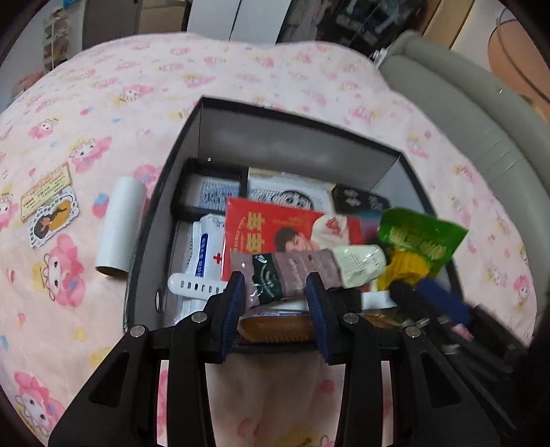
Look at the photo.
Ranking the black box at (295, 138) and the red packet at (275, 227) by distance from the camera, which comes out farther?

black box

In three-dimensional space, how far apart are the red packet at (275, 227) and the green snack bag at (419, 234)? Answer in cm. Leave out the unit.

16.7

Which of these two is further from the camera: the white cardboard tube at (119, 227), the white strap at (196, 284)?

white cardboard tube

Give the depth of the green snack bag at (419, 234) relative to the camera. Answer in cm. Leave out the unit.

20.0

Which has more distance from the camera: point (263, 275) or point (193, 338)?

point (263, 275)

Looking at this photo, what's the depth of point (179, 324)? Answer in cm. Leave out the unit.

6.9

How far does the camera sit from point (133, 184)? Answer in cm. Leave out the unit.

18.4

Under 8.7 cm from the camera, point (303, 361)?

No

